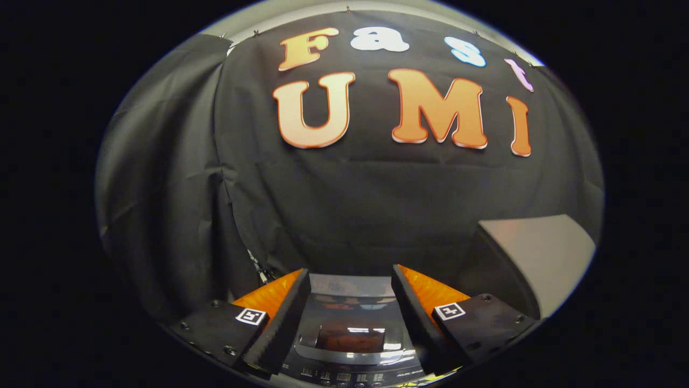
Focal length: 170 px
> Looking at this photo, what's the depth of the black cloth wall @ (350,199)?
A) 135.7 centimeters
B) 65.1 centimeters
B
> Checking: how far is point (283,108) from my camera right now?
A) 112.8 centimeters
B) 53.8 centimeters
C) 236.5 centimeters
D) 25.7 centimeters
B
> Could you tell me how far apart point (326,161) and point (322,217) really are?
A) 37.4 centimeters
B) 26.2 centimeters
B
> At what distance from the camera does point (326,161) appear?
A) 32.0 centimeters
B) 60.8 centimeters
B
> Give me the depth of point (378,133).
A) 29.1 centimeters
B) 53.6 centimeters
B
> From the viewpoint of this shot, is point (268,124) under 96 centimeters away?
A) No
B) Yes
B
